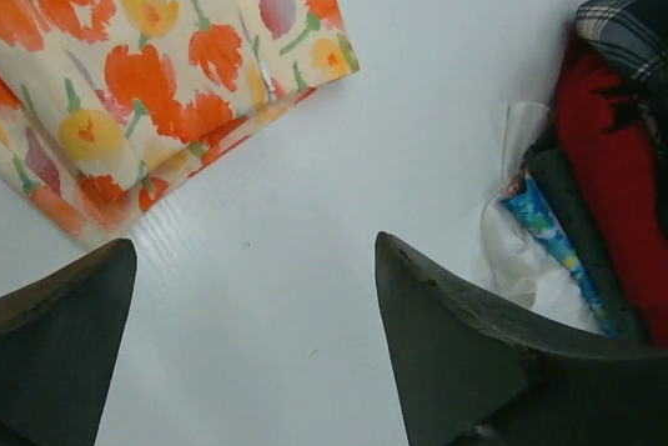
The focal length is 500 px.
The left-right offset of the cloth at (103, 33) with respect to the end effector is 6.5 cm left.
